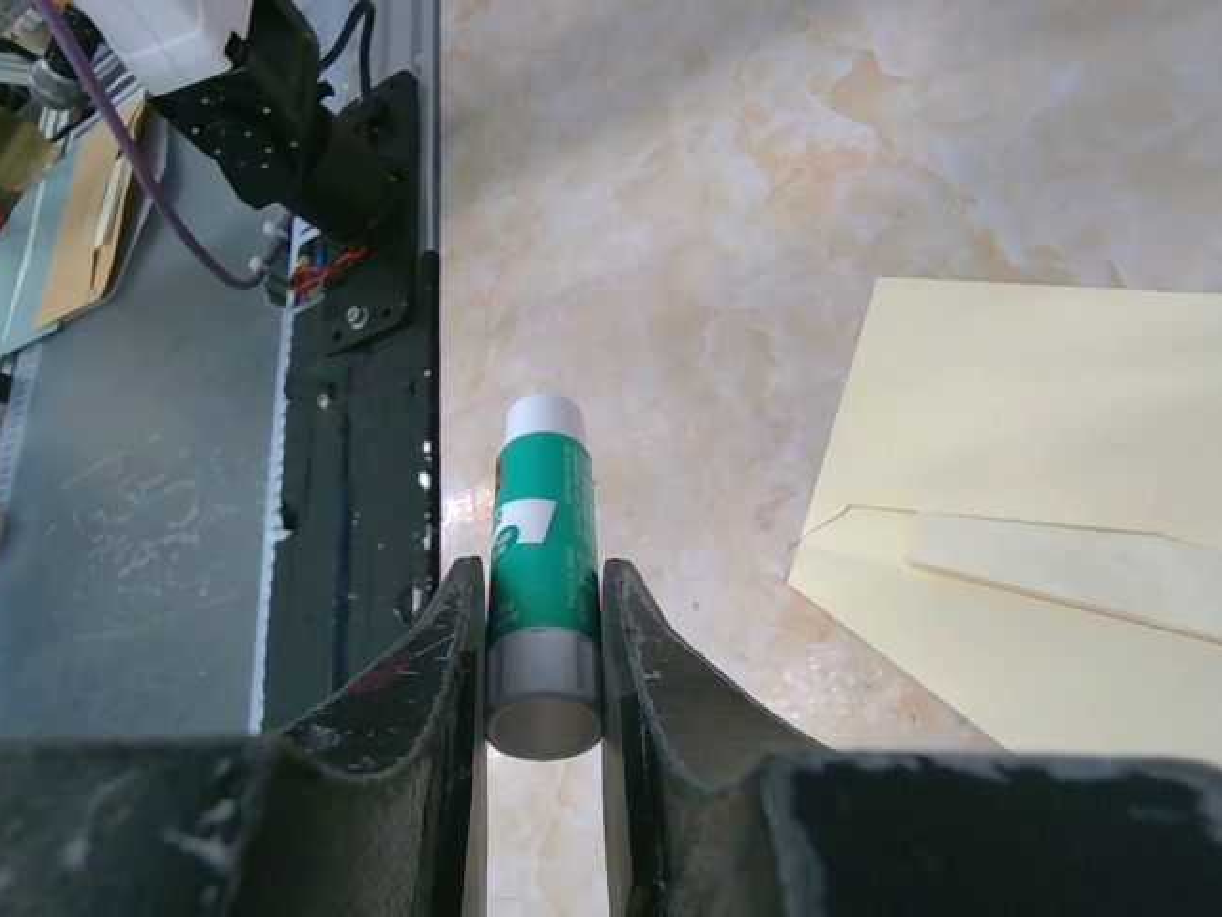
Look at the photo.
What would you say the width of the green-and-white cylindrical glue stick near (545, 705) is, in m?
0.017 metres
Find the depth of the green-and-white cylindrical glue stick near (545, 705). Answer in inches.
4.6 inches
